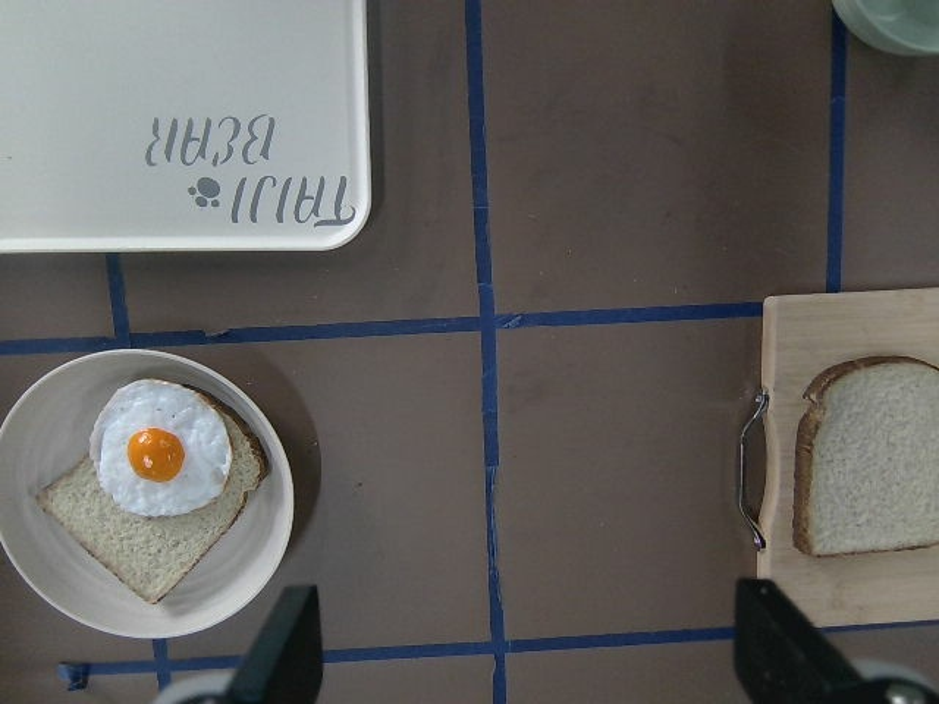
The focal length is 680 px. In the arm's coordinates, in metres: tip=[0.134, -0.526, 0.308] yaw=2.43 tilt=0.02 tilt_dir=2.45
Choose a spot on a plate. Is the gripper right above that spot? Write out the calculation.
Plate: pixel (47, 429)
Going straight down, the gripper lands at: (483, 395)
Error right in the picture ≈ -0.292 m
Error up in the picture ≈ -0.015 m
Picture right, in the arm's axes = (cos(yaw), sin(yaw)) = (cos(2.43), sin(2.43)) = (-0.757, 0.653)
Picture up, in the arm's axes = (-sin(yaw), cos(yaw)) = (-0.653, -0.757)
Move = error right × picture right + error up × picture up = -0.292 × (-0.757, 0.653) + (-0.015) × (-0.653, -0.757) = (0.231, -0.179) m
Target = tip + move = (0.134, -0.526) + (0.231, -0.179) = (0.365, -0.705) m
Length of the move = √(0.231² + (-0.179)²) = 0.292 m
Lined up (within 0.02 m)? 0.292 ≥ 0.02, so no
